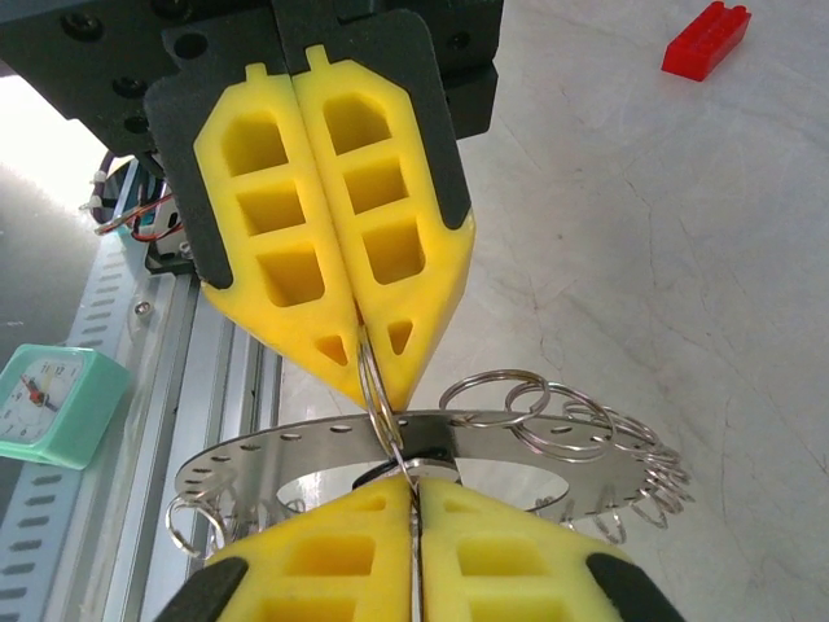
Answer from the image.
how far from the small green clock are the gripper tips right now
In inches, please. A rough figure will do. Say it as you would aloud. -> Ten inches.
